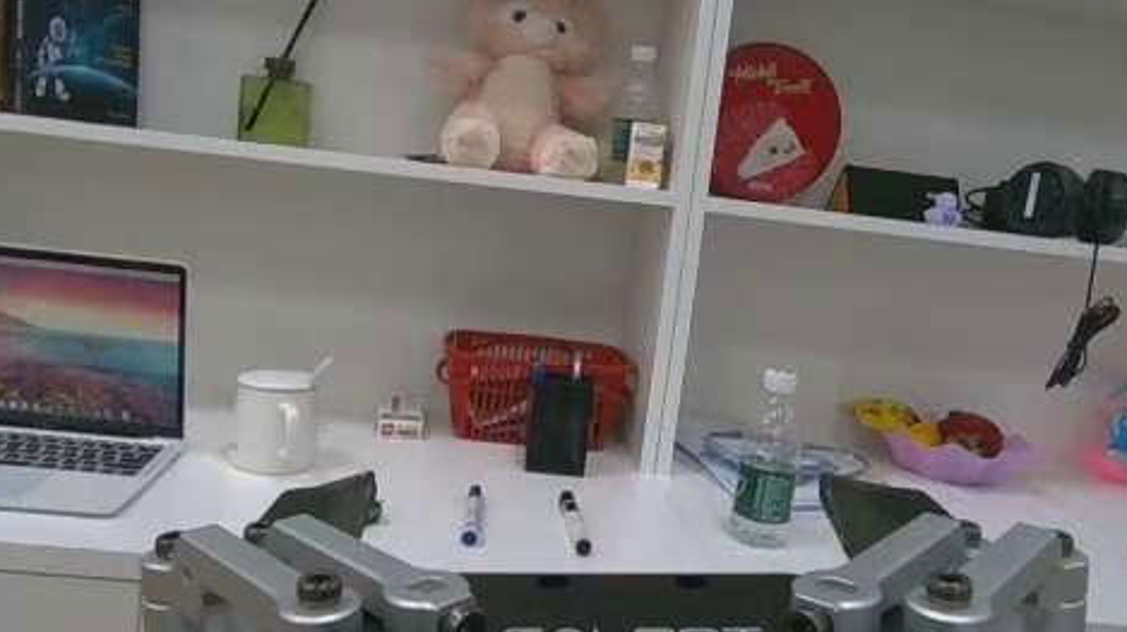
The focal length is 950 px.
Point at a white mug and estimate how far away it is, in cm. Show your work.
Location: (272, 424)
Edges: (273, 371), (273, 474)
Span in pixels = 474 − 371 = 103 px
Actual span ≈ 10.9 cm
Distance from the camera = focal length × actual span / span in pixels = 950 × 10.9 / 103 = 100.5 cm
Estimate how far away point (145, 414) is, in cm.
101.0
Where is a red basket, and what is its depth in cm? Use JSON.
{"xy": [486, 366], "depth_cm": 117.5}
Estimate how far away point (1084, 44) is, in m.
1.39
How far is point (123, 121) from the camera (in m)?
1.23
